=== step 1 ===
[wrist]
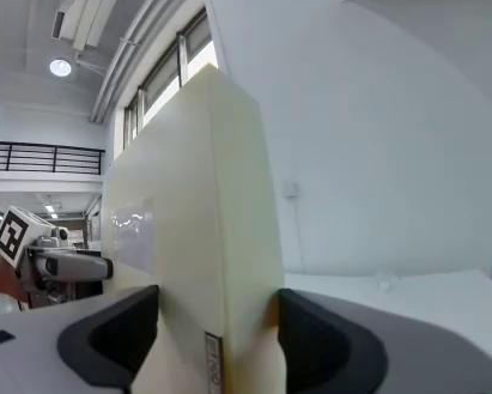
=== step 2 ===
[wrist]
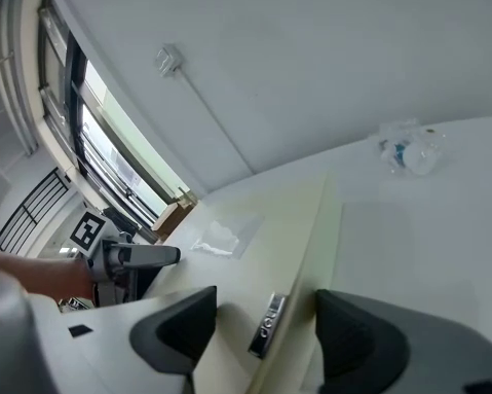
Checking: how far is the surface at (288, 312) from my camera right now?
6.6 cm
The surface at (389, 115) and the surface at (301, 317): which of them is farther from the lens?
the surface at (389, 115)
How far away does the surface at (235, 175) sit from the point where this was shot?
63.4 cm
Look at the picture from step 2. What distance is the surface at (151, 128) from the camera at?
63.9 cm
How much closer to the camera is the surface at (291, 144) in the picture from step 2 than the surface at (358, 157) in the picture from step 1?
42.8 cm
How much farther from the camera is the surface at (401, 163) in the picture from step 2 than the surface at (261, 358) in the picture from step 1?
6.0 cm
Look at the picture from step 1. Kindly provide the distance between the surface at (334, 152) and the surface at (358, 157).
12.9 cm
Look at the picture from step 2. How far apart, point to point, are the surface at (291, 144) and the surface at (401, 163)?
33.1 cm
